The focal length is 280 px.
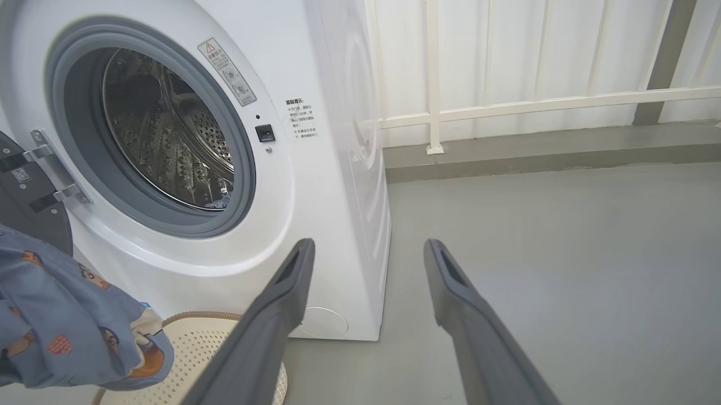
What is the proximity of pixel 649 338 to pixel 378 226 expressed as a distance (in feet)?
1.74

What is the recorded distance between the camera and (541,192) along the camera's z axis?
886 mm

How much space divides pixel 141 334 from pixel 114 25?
0.37 metres

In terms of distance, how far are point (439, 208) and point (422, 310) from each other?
0.39 meters

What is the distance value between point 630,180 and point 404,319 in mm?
872

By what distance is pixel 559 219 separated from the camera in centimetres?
76.3

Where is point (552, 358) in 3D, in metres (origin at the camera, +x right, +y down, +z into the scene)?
(0.340, 0.276, 0.471)

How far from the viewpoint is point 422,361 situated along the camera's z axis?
0.51m

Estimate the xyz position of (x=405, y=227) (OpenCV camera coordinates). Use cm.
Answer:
(14.4, 8.1, 86.0)

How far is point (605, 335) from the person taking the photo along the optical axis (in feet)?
1.58

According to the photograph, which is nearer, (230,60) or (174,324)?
(230,60)

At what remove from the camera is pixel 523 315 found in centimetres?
55.0

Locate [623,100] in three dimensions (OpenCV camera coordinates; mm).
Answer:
(966, -371, 961)

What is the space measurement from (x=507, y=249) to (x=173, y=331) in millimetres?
787

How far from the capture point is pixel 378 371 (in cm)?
51.1

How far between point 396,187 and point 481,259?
465 mm

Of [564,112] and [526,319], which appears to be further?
[564,112]

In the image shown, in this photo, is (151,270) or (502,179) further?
(502,179)

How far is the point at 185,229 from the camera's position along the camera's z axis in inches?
19.00

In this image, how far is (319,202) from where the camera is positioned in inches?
15.11

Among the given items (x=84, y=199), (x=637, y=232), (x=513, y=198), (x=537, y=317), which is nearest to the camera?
(x=84, y=199)

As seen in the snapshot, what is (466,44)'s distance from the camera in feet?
3.17

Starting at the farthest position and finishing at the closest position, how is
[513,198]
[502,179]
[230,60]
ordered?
[502,179] > [513,198] > [230,60]
